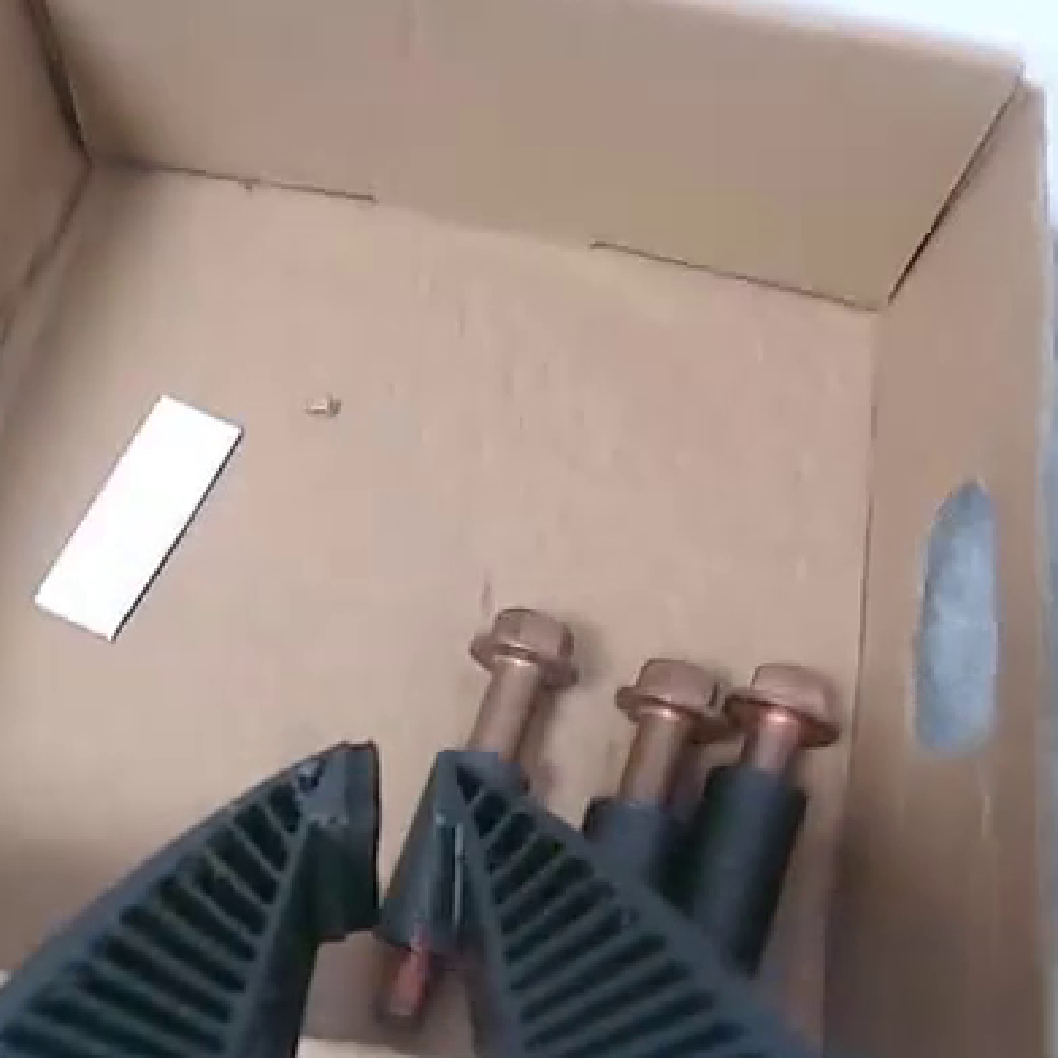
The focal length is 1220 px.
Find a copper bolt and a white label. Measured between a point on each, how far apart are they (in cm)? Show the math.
Copper bolt: at (518, 675), depth ≈ 22.4 cm
White label: at (139, 515), depth ≈ 24.0 cm
Offset across the image ≈ 8.0 cm
Depth offset = 24.0 − 22.4 = 1.6 cm
Straight-line distance = √(offset across the image² + depth offset²) = √(8.0² + 1.6²) = 8.2 cm
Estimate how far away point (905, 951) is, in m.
0.193
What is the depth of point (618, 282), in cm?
27.4
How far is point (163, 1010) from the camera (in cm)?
9.1
